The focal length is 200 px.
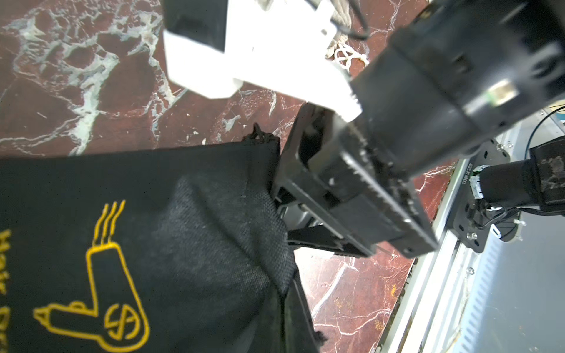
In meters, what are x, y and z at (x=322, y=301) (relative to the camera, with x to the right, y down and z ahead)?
(0.048, 0.140, 0.236)

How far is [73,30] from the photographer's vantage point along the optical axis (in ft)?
0.679

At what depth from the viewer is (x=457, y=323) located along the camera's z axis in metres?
0.282

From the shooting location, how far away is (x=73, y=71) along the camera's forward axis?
0.658 ft

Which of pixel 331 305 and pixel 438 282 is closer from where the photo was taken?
pixel 331 305

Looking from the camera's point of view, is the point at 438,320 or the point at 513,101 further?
the point at 438,320

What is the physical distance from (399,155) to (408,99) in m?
0.021

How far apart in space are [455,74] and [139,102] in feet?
0.858

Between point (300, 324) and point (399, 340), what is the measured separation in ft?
0.938

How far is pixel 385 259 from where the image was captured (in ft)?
0.890

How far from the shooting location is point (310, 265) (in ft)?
0.782

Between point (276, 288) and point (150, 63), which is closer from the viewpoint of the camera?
point (276, 288)

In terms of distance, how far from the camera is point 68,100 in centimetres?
19.5

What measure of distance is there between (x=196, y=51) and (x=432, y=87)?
0.304 feet

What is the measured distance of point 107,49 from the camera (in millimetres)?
213

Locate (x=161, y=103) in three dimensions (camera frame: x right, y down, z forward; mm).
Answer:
(-134, -75, 220)

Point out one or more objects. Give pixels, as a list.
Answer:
- pouch (183, 244)

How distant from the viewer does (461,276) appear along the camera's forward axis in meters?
0.299
